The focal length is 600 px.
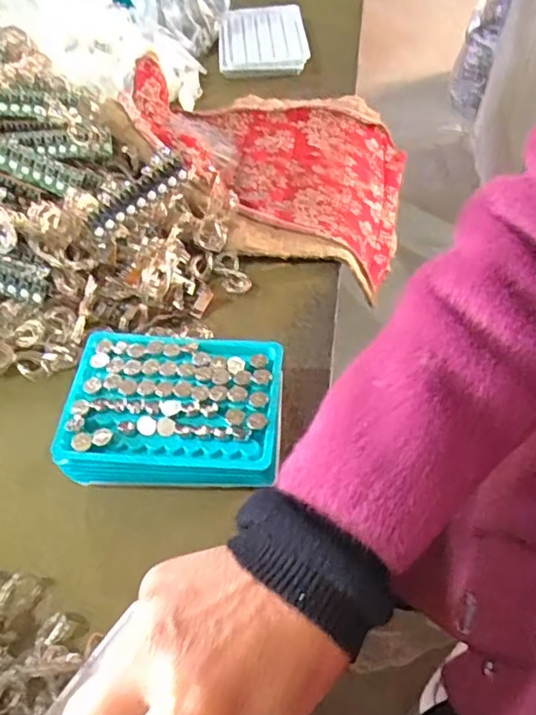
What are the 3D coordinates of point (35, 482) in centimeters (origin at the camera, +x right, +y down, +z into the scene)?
(-15.2, 8.2, 40.3)

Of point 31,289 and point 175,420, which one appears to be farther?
point 31,289

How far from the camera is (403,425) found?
26.3cm

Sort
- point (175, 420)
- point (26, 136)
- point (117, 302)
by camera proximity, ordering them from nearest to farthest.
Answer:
point (175, 420)
point (117, 302)
point (26, 136)

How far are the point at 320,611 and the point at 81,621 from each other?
0.588ft

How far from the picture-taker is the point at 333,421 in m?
0.282

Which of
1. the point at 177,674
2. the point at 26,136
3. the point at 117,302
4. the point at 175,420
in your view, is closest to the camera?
the point at 177,674

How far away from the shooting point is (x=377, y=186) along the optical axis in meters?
0.600

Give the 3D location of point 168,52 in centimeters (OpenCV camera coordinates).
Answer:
(-10.9, -33.7, 68.4)

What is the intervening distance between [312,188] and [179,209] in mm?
135

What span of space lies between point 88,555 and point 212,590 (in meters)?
0.156

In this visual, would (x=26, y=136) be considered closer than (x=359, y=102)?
Yes

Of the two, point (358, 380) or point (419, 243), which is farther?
point (419, 243)

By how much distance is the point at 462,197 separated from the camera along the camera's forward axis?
62.83 inches

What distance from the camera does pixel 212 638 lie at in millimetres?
226

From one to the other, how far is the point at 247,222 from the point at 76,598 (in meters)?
0.317

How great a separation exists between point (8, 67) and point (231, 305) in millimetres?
312

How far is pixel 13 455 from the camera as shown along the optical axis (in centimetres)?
41.6

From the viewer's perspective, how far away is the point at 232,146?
60.9 cm

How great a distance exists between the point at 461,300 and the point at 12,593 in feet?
0.970

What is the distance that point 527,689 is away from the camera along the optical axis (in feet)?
1.215

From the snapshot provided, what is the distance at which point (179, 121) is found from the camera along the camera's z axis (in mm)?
592

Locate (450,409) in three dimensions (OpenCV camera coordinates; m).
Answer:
(0.081, 0.023, 0.264)
